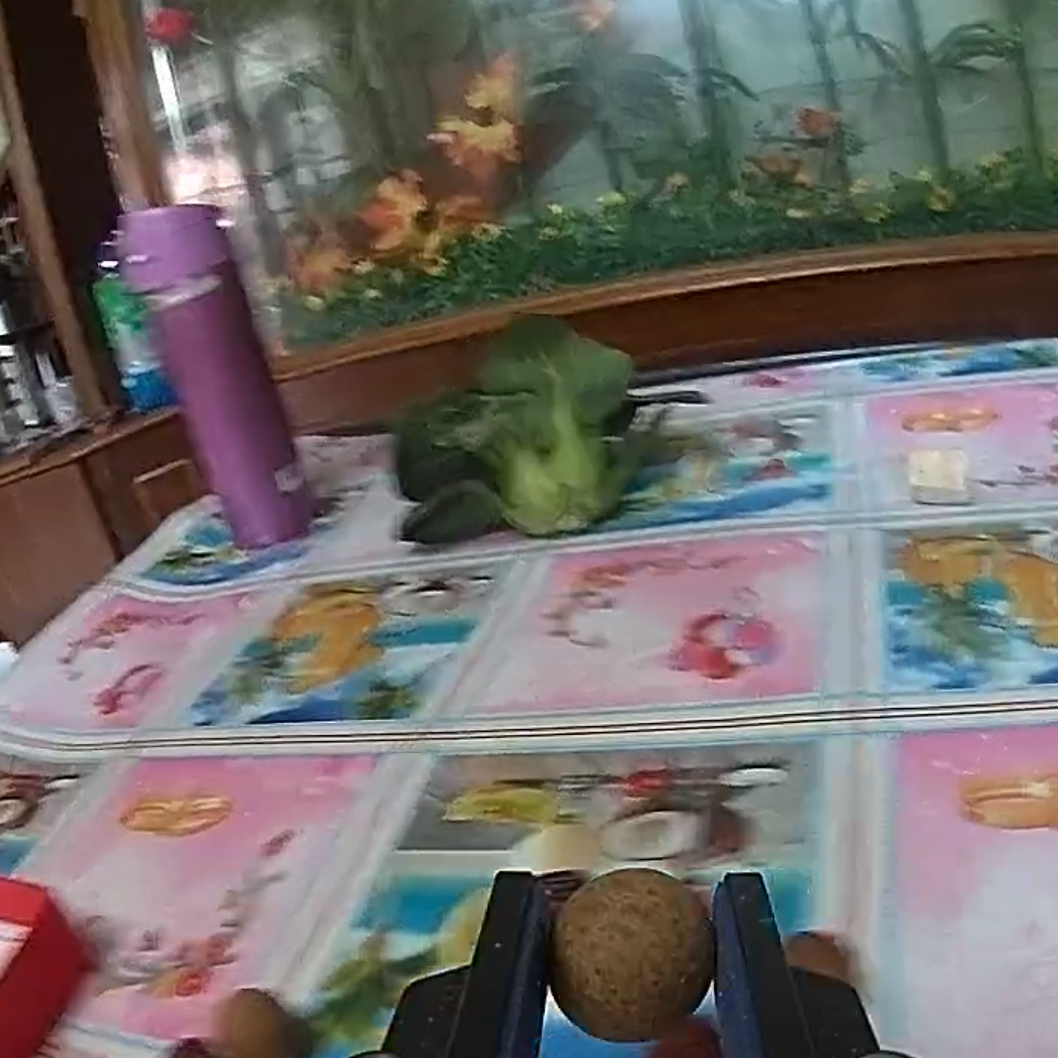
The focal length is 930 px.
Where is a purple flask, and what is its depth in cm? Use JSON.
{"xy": [172, 254], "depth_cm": 45.4}
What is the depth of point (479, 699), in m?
0.335
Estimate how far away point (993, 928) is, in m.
0.200
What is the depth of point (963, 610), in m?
0.319
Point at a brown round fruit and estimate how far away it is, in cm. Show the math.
Pixel: (634, 942)
Edges: (631, 868), (631, 1042)
Size in pixels = 1042 - 868 = 174 px
Physical size ~ 2.3 cm
Distance from the camera = focal length * physical size / size in pixels = 930 * 2.3 / 174 = 12.3 cm
